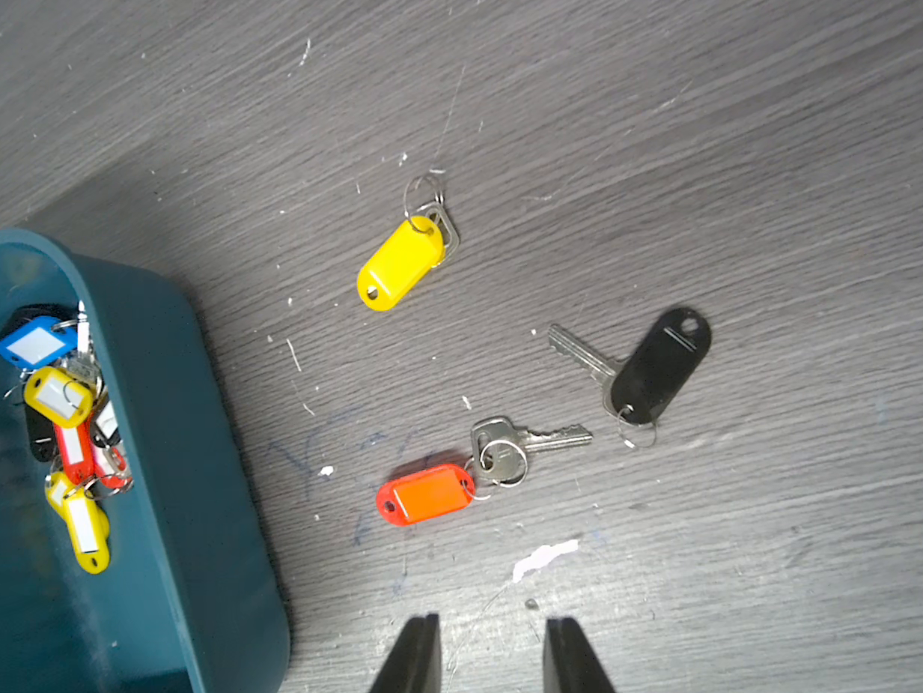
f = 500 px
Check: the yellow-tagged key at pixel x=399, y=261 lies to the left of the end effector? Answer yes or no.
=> yes
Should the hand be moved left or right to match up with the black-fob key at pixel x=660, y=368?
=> right
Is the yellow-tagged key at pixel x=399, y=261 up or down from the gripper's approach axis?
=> up
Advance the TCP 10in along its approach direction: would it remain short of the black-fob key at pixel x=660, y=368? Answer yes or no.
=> no
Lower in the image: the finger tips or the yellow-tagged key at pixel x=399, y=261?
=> the finger tips
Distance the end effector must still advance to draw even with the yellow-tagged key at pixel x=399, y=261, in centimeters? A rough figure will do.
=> about 16cm
